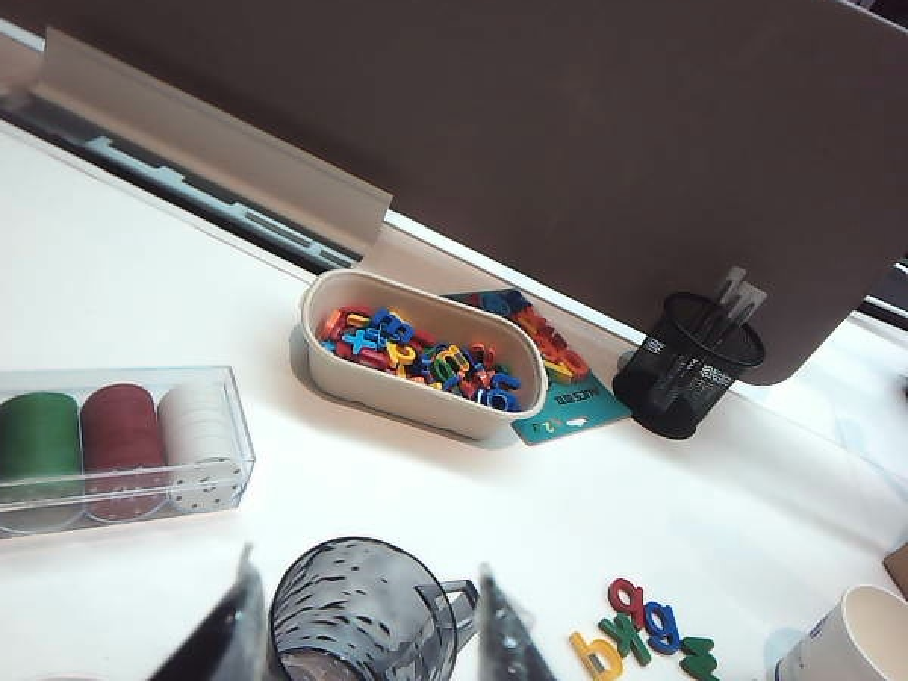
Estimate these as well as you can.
remaining gripper advance to the paper cup at (x=858, y=642) (inches): 8
the paper cup at (x=858, y=642) sideways distance from gripper (inches): 10 right
